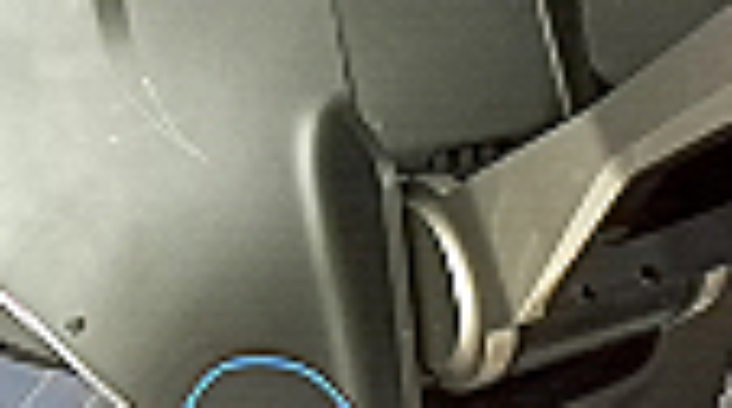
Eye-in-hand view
**Does the camera see the spot at pixel x=132, y=106 at a greater distance than the spot at pixel x=644, y=22? Return JSON.**
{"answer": false}

**Does the camera see the spot at pixel x=301, y=61 at a greater distance than the spot at pixel x=456, y=255? Return JSON.**
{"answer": true}

**Need depth of the spot at pixel x=22, y=204 from the camera. Answer in inches. Return JSON.**
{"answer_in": 11.5}

**Tell me if the spot at pixel x=152, y=132 is nearer to the camera than 6 in. Return JSON.**
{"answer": false}

**How much distance separates the camera from the spot at pixel x=191, y=178? Answer in inches. Return JSON.**
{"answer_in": 12.7}

